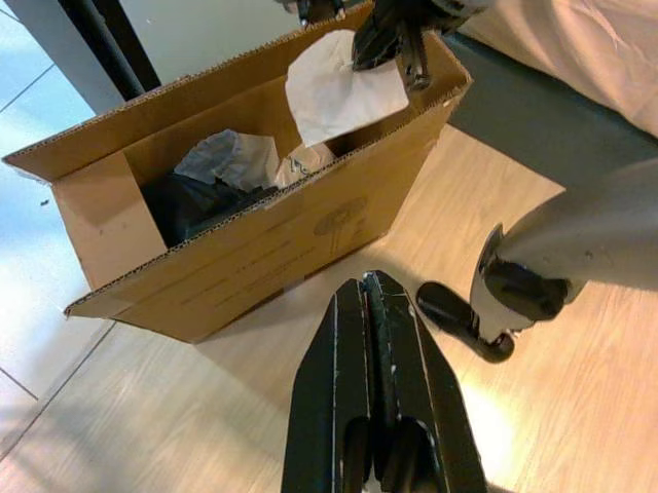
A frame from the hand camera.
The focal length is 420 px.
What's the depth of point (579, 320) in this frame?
Point (579, 320) sits about 0.704 m away.
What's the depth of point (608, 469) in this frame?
Point (608, 469) sits about 0.648 m away.
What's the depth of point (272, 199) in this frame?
Point (272, 199) sits about 0.366 m away.
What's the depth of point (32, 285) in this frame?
Point (32, 285) sits about 0.724 m away.
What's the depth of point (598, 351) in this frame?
Point (598, 351) sits about 0.690 m away.
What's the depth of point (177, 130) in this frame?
Point (177, 130) sits about 0.493 m away.
